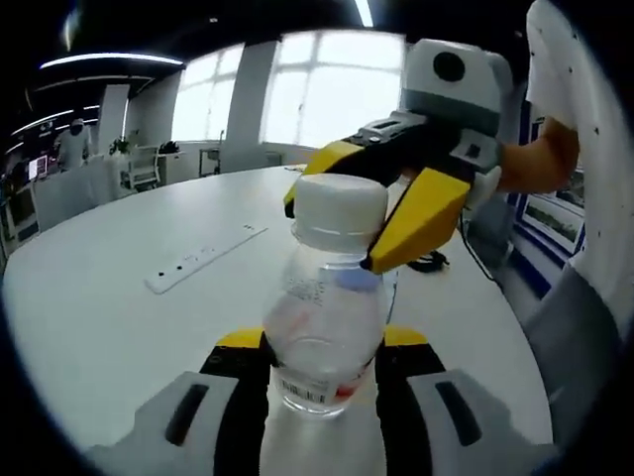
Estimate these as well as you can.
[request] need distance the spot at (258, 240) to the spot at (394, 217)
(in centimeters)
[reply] 35.7cm
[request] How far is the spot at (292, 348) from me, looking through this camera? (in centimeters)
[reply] I'd say 7.7cm.
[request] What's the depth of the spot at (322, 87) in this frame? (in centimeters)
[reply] The camera is 213.0cm from the spot at (322, 87).
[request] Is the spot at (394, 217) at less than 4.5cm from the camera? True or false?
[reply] false
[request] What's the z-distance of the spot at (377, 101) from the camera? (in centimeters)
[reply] Roughly 200.4cm.
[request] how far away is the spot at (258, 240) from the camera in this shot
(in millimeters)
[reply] The camera is 394mm from the spot at (258, 240).
